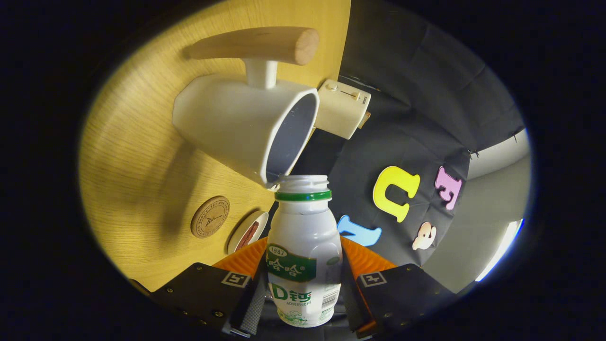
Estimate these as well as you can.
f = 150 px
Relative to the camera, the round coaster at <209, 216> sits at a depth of 7.8 inches.
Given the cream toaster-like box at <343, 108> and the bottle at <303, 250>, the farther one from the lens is the cream toaster-like box.
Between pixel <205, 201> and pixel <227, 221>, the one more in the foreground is pixel <205, 201>.
